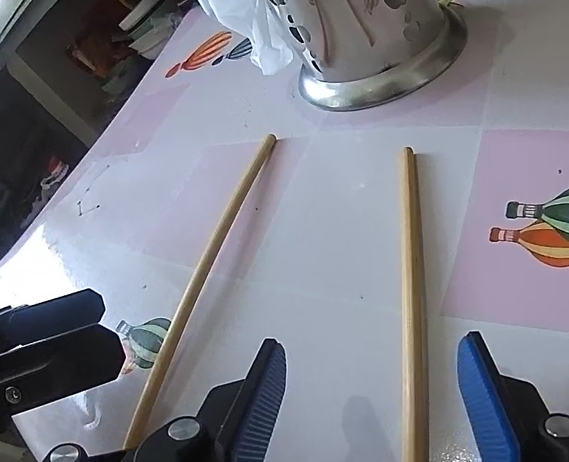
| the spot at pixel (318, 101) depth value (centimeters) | 26.2 |
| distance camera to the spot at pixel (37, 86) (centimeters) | 97.9 |
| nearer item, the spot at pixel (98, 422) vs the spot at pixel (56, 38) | spot at pixel (98, 422) |
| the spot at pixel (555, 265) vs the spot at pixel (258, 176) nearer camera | spot at pixel (555, 265) |
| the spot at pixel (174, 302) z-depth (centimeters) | 23.5 |
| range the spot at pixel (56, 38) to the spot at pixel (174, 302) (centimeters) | 108.7 |
